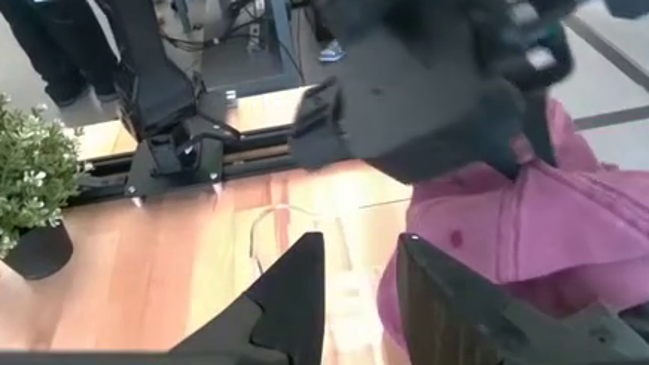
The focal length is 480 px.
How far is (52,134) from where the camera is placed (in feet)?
1.622

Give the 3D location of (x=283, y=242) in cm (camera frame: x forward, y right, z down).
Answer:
(55.2, -4.7, 6.8)

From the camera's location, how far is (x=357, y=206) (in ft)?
1.893

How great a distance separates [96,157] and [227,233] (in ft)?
0.940

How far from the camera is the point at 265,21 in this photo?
2525 millimetres

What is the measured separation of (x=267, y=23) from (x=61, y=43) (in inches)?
39.00

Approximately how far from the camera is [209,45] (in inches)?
98.14

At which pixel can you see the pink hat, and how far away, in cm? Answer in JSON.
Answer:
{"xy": [579, 231], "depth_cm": 25.1}

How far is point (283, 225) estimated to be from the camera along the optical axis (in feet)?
1.874

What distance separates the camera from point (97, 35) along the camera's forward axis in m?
2.175

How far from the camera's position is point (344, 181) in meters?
0.614

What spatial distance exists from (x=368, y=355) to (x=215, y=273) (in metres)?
0.195

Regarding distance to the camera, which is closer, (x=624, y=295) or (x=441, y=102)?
(x=441, y=102)

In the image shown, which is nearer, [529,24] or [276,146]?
[529,24]

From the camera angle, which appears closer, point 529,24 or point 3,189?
point 529,24

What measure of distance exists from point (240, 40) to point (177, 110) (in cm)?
204.2

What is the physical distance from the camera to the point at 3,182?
0.439 m

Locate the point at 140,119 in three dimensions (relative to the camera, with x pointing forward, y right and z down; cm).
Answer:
(55.0, -21.3, -7.2)
